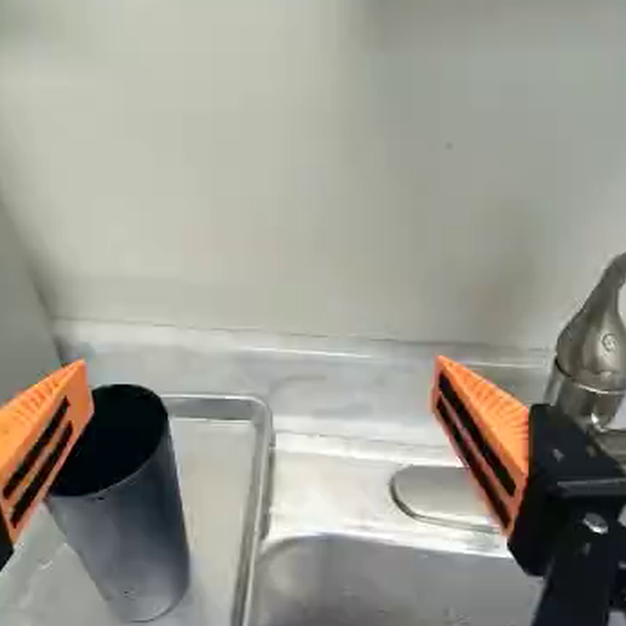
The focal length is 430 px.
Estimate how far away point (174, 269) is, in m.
0.461
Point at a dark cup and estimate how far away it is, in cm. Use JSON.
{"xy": [114, 498], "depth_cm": 24.6}
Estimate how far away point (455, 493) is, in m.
0.397
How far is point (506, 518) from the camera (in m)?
0.125
